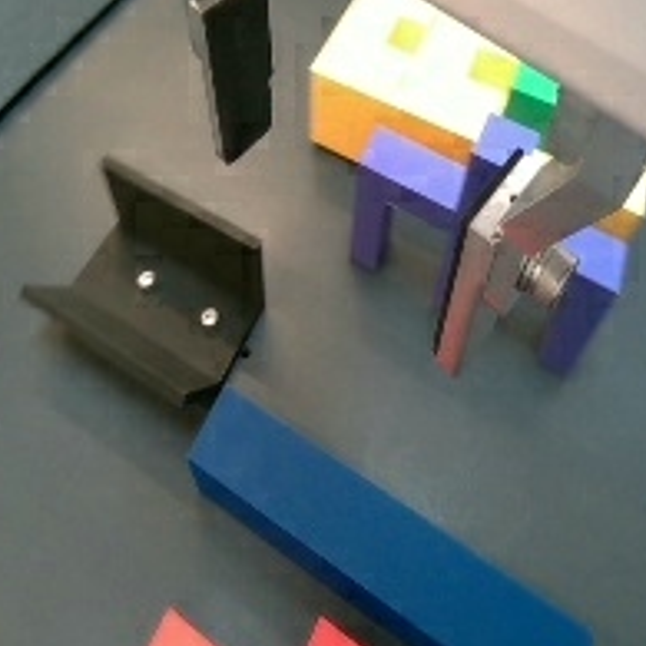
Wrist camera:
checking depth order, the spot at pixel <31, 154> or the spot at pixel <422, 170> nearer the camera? The spot at pixel <422, 170>
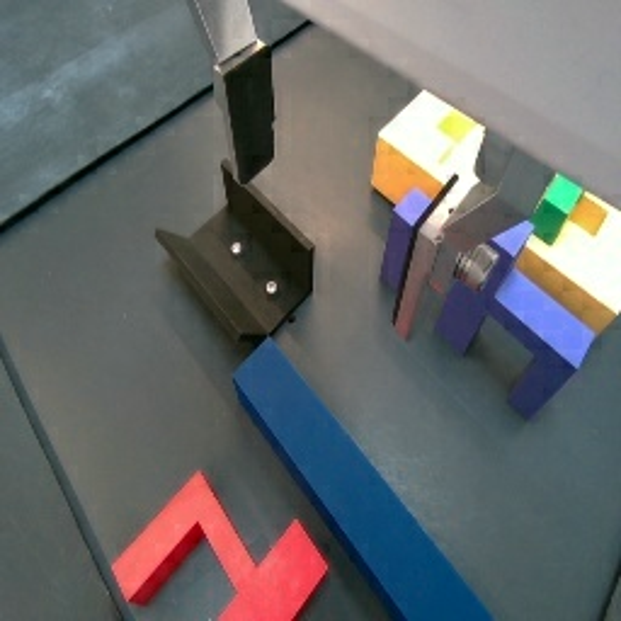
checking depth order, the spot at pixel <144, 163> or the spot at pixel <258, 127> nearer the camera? The spot at pixel <258, 127>
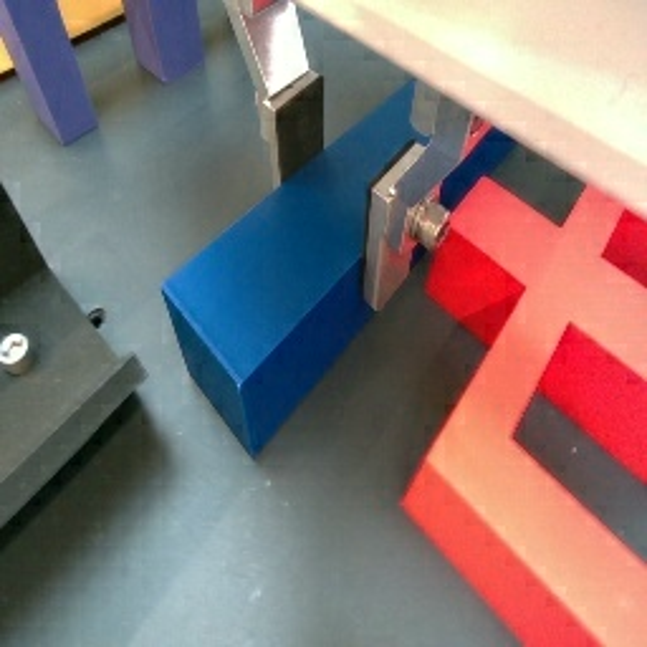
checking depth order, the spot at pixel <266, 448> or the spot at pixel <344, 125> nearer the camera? The spot at pixel <266, 448>
